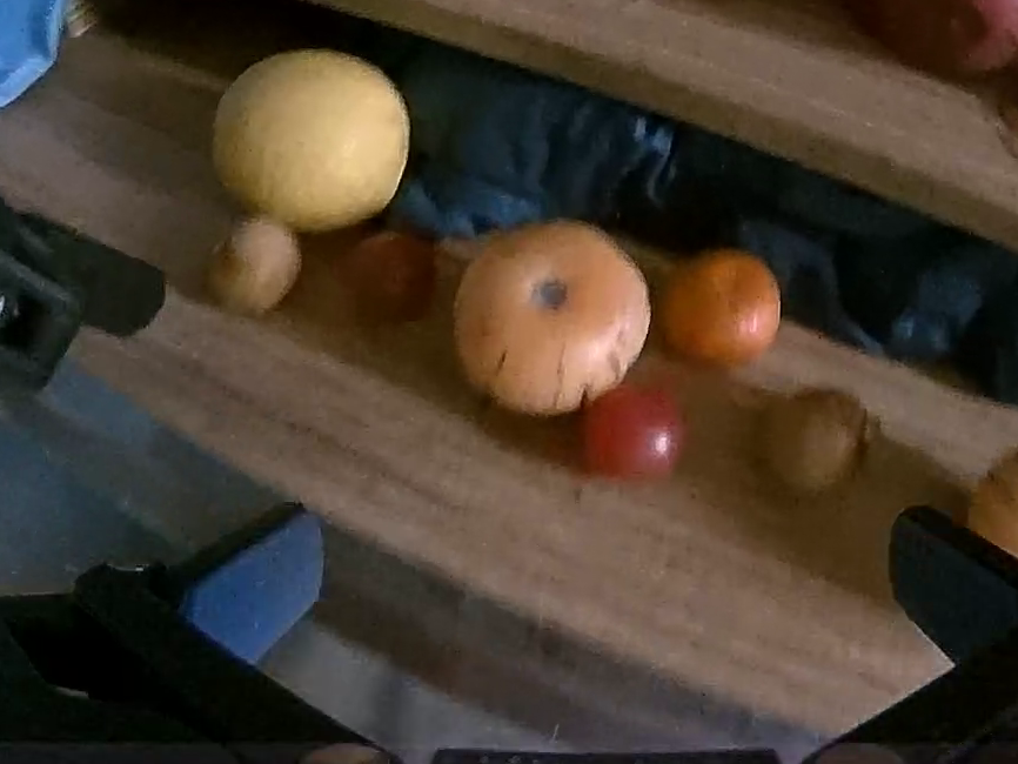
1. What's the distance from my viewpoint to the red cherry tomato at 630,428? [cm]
around 20.1 cm
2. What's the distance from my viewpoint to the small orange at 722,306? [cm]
around 22.1 cm
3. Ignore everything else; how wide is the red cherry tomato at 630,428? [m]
around 0.024 m
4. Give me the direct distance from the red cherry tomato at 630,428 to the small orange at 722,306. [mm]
around 42 mm
